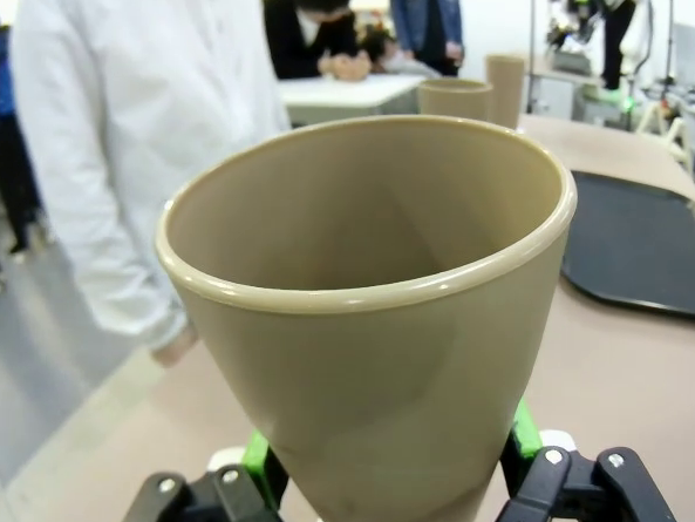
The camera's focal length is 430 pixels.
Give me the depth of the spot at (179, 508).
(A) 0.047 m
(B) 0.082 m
B
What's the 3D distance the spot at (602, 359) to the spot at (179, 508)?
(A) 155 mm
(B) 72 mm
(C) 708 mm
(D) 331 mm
D
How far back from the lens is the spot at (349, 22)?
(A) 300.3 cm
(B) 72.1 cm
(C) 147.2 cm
C
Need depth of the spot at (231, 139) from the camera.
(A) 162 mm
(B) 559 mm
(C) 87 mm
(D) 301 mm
B
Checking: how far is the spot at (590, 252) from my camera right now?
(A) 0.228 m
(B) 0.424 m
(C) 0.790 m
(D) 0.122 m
B
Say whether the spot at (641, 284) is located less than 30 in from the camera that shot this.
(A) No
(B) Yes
B
